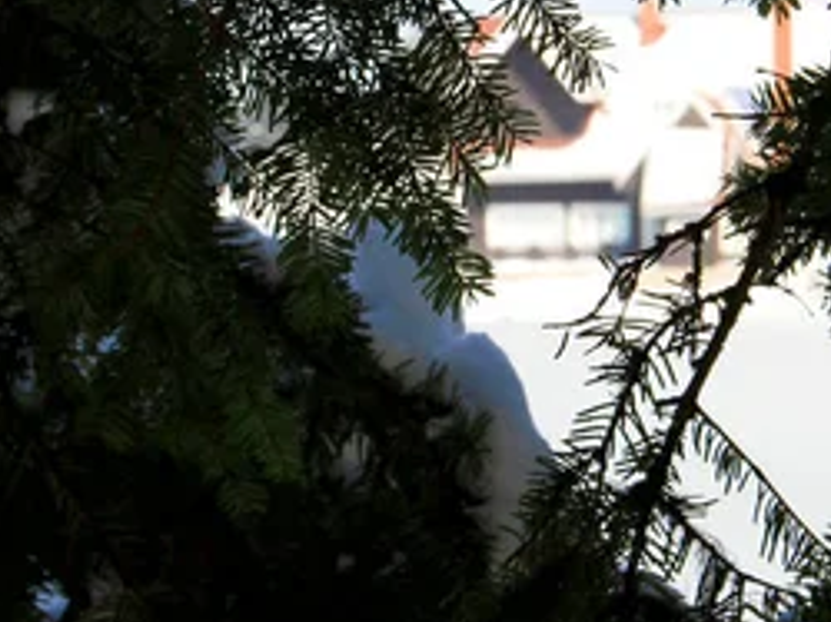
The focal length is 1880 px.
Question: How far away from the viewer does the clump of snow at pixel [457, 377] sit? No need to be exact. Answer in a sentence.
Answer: In camera coordinates, the clump of snow at pixel [457, 377] has a depth of 1.9m.

